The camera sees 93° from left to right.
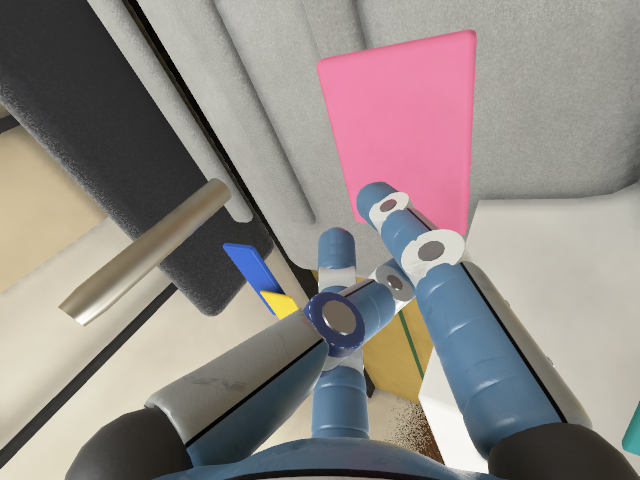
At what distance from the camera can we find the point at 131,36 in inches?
30.57

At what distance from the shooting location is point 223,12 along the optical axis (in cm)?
63.0

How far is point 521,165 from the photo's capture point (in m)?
0.548

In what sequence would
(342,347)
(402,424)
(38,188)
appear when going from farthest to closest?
(402,424)
(38,188)
(342,347)

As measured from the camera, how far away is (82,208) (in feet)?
3.477

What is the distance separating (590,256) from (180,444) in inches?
22.85

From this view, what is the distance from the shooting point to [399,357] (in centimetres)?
239.0

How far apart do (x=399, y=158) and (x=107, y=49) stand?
123.1 cm

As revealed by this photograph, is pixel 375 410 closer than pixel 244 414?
No

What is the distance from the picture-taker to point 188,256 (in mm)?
1241

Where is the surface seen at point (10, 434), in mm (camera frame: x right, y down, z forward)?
(-1005, 632, 987)

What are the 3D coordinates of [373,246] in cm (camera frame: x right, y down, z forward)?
(15.9, 1.9, 90.1)

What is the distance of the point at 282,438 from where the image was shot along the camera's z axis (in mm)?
2063

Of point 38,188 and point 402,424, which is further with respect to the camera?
point 402,424

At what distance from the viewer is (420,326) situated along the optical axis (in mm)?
1941

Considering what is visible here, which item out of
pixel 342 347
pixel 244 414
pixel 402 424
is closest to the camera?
pixel 244 414

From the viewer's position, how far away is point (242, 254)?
13.12 inches

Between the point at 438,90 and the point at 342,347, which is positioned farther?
the point at 438,90

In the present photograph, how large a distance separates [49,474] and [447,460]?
54.25 inches

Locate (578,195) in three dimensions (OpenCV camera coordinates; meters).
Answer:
(0.455, -0.078, 0.535)

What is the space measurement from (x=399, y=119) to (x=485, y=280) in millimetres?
98

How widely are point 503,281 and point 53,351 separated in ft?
4.556

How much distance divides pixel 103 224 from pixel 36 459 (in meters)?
0.834
